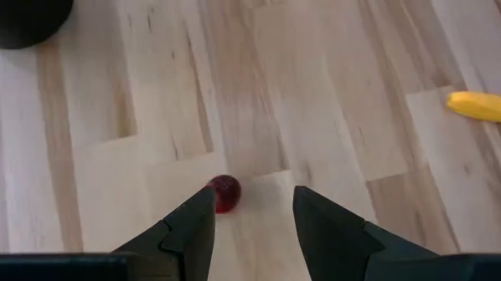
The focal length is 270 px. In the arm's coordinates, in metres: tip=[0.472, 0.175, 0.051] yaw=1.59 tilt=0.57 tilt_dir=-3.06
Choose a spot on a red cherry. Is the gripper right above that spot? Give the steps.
Red cherry: pixel (224, 183)
Going straight down, the gripper lands at: (255, 205)
Error right in the picture ~ -0.017 m
Error up in the picture ~ 0.011 m
Picture right, in the arm's axes = (cos(yaw), sin(yaw)) = (cos(1.59), sin(1.59)) = (-0.019, 1.000)
Picture up, in the arm's axes = (-sin(yaw), cos(yaw)) = (-1.000, -0.019)
Move = error right * picture right + error up * picture up = -0.017 * (-0.019, 1.000) + 0.011 * (-1.000, -0.019) = (-0.011, -0.017) m
Target = tip + move = (0.472, 0.175) + (-0.011, -0.017) = (0.461, 0.158) m
Distance to move = sqrt((-0.011)**2 + (-0.017)**2) = 0.02025 m
Lined up (within 0.02 m)? 0.02025 >= 0.02, so no
